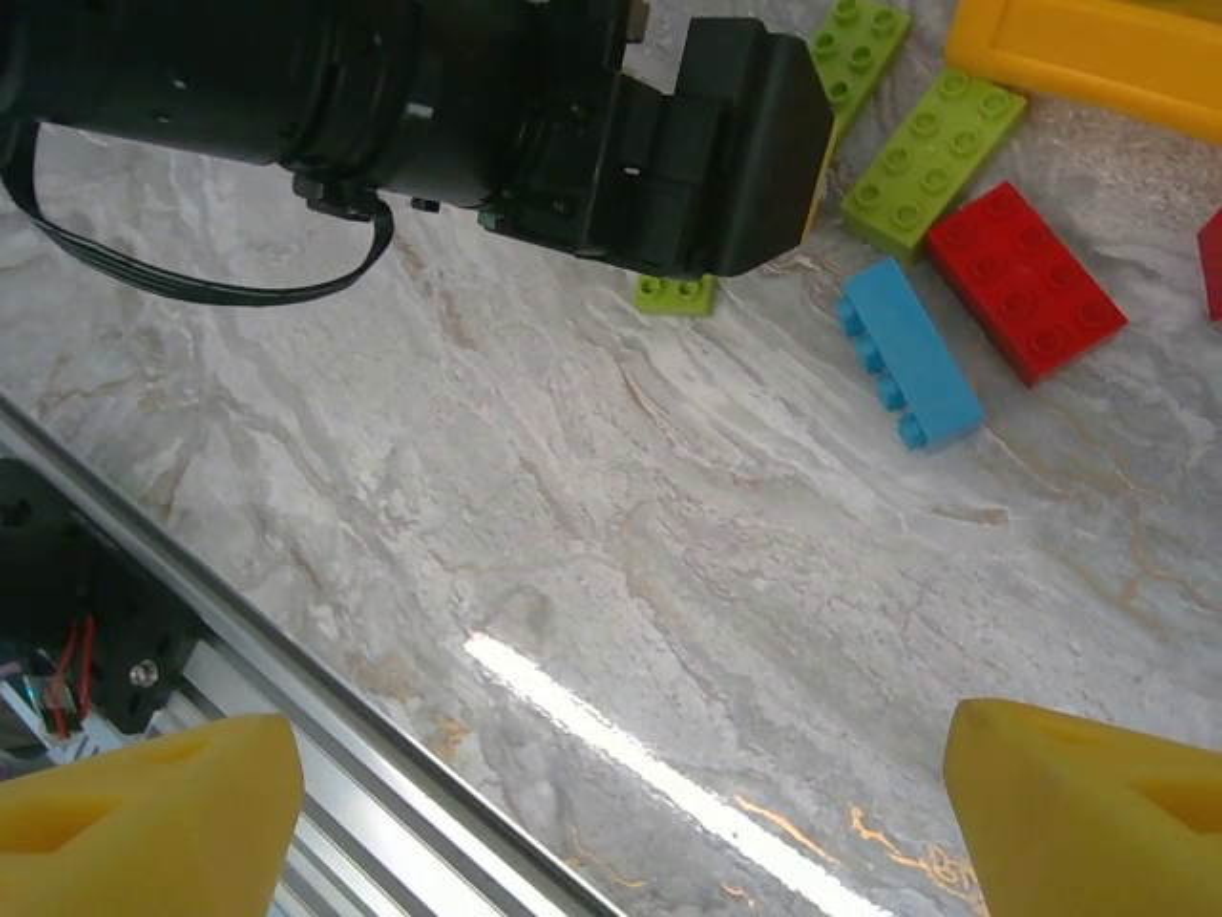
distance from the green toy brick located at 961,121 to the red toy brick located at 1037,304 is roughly 74 millimeters
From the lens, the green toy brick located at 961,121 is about 264 millimeters away.
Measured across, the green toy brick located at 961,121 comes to 33 millimeters.
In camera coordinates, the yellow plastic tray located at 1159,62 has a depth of 225 millimeters.
